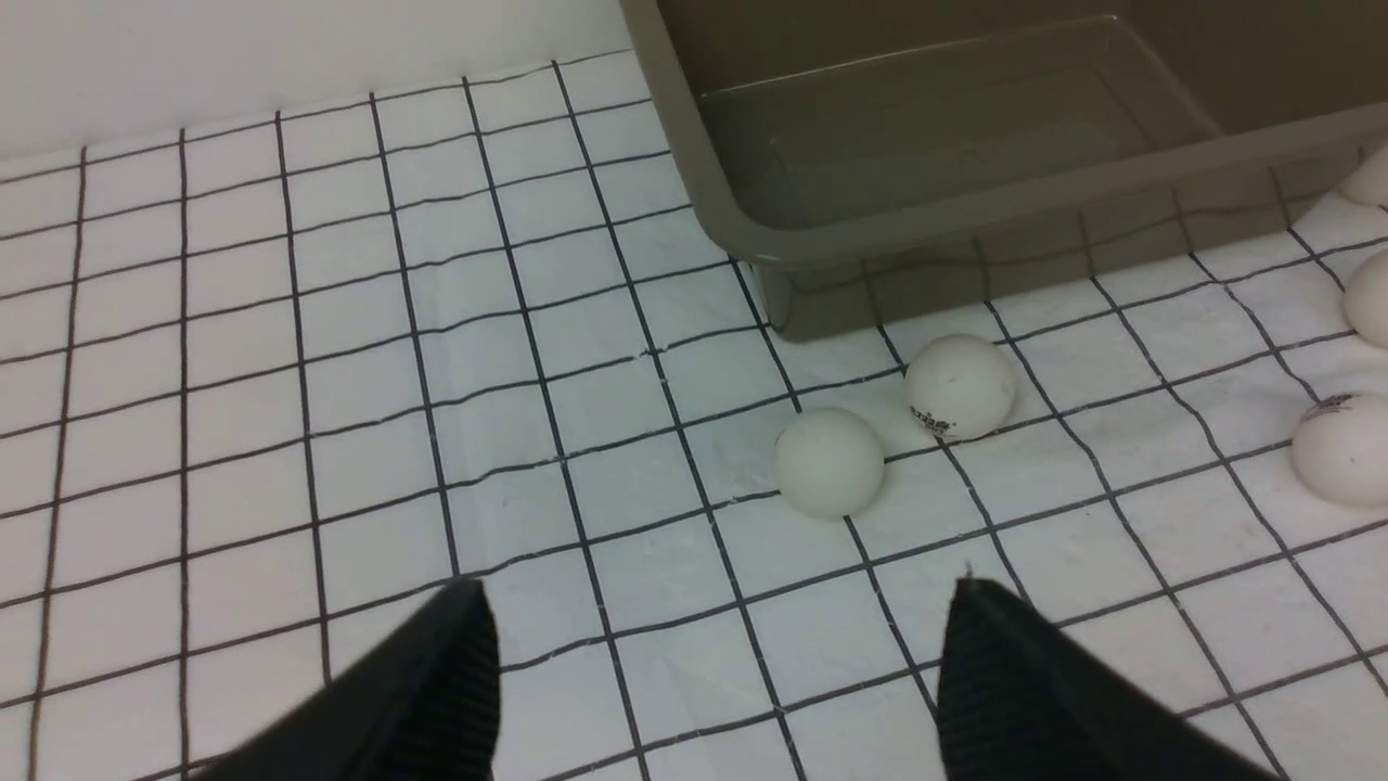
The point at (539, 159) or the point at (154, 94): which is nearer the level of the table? The point at (539, 159) is lower.
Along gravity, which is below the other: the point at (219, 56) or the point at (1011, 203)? The point at (219, 56) is lower.
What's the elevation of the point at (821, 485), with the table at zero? It's 2.4 centimetres up.
